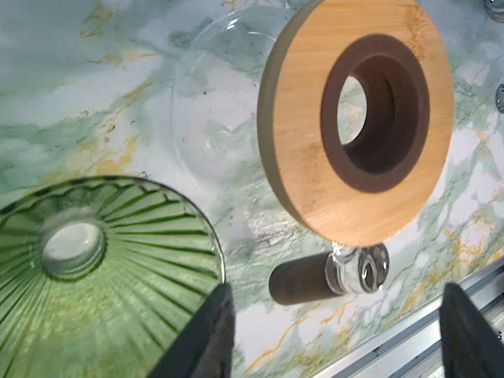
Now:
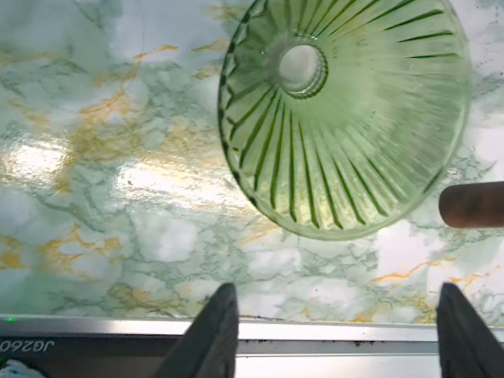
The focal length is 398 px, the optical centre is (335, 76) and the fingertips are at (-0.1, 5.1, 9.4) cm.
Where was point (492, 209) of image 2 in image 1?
[301, 289]
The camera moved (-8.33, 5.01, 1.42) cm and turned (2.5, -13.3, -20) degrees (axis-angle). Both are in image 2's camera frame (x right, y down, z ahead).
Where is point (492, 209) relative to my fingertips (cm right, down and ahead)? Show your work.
In image 1: (301, 289)
Lens distortion: small
With the camera's turn undone = (301, 289) rotated by (-2.5, 13.3, 20) degrees = (317, 299)
Disparity in x = 317 - 492 = -175 px
Pixels from centre = 317 - 335 = -18 px
Depth = (focal length * move right - pixels from centre * move ahead) / disparity = (398 * (-8.33) - (-18) * 1.42) / (-175) = (-3315.34 - (-25.56)) / (-175) = -3289.78 / (-175) = 18.8 cm
Right of the camera: about 7.4 cm
Down from the camera: about 5.9 cm
From the fingertips = (right, down, depth) - fingertips = (7.4, 5.9, 18.8) - (-0.1, 5.1, 9.4) = (7.5, 0.8, 9.4) cm
Would closing now pinch that exact spot? no
